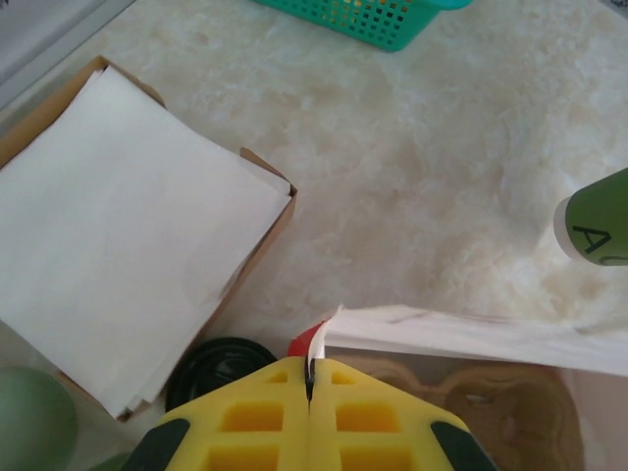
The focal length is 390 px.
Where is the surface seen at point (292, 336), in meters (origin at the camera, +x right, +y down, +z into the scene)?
(-0.013, 0.084, 0.334)

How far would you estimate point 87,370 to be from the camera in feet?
0.870

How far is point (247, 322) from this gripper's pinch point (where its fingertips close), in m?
0.248

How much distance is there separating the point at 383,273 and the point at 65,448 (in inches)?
11.29

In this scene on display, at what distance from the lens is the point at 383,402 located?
0.235 ft

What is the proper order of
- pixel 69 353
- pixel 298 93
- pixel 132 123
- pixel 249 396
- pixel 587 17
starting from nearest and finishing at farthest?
1. pixel 249 396
2. pixel 69 353
3. pixel 132 123
4. pixel 298 93
5. pixel 587 17

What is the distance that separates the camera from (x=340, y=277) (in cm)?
35.1

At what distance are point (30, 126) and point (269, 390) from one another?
1.085ft

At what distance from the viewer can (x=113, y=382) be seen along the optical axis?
0.862 feet

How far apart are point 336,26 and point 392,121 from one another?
0.119 meters

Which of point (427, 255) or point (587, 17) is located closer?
point (427, 255)

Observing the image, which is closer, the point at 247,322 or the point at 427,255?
the point at 247,322

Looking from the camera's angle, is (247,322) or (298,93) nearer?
(247,322)

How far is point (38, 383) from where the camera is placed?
286 millimetres

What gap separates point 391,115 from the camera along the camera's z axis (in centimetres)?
40.1

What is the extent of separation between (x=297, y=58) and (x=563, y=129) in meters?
0.300

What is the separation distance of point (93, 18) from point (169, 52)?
0.091 metres

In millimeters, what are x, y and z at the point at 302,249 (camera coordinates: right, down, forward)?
(-4, 10, 354)

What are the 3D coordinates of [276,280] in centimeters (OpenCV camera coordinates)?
(-2.8, 3.7, 34.5)

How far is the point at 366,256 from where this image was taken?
359mm

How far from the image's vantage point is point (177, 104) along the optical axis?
14.92 inches

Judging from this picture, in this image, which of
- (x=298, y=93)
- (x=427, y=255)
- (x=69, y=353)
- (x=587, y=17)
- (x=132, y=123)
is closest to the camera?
(x=69, y=353)

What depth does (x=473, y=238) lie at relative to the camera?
1.227ft

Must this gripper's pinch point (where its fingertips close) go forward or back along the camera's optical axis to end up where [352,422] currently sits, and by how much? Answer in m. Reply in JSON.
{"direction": "back", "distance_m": 0.020}

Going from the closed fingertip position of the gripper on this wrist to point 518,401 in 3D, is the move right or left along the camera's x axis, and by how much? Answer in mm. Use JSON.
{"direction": "right", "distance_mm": 153}

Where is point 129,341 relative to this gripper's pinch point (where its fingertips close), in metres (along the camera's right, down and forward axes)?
(-0.129, 0.040, 0.181)

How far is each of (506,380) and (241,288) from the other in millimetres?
219
